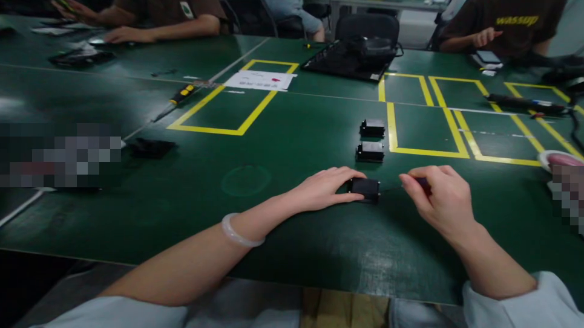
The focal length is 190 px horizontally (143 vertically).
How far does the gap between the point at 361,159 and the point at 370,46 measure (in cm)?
71.7

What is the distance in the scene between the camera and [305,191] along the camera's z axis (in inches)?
11.74

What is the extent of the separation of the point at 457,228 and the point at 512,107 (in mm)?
725

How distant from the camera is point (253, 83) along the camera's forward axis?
0.707 metres

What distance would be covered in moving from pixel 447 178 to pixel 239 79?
78.0 cm

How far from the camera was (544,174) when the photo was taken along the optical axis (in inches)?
11.85

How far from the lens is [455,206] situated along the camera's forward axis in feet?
0.545

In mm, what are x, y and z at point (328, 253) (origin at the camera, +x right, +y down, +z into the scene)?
(56, 176, 284)

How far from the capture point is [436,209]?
181 millimetres

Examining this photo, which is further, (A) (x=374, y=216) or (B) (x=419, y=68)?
(B) (x=419, y=68)

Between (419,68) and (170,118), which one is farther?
(419,68)

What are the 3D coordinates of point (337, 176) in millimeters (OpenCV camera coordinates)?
(76, 27, 313)

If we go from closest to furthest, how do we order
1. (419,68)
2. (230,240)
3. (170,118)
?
1. (230,240)
2. (170,118)
3. (419,68)

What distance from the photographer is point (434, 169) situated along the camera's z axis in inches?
6.89

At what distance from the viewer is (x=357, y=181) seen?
12.74 inches

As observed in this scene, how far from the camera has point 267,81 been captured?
0.714 meters

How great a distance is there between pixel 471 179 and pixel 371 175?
21.0 centimetres

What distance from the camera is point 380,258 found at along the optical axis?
0.860ft

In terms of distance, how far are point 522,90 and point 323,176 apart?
108.0 centimetres

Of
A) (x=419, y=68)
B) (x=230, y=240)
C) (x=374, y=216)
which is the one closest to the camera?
(x=230, y=240)

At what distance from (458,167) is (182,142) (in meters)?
0.635

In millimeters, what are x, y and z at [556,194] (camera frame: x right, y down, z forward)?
(484, 78, 245)
